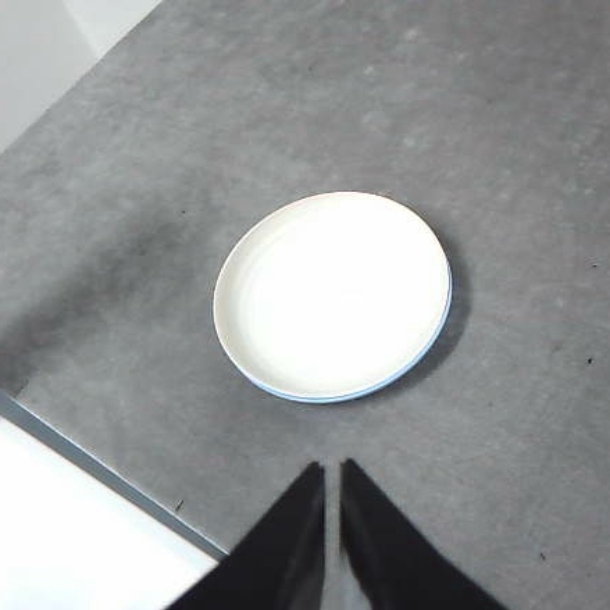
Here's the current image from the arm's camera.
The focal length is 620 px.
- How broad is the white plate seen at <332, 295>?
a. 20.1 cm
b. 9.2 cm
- a
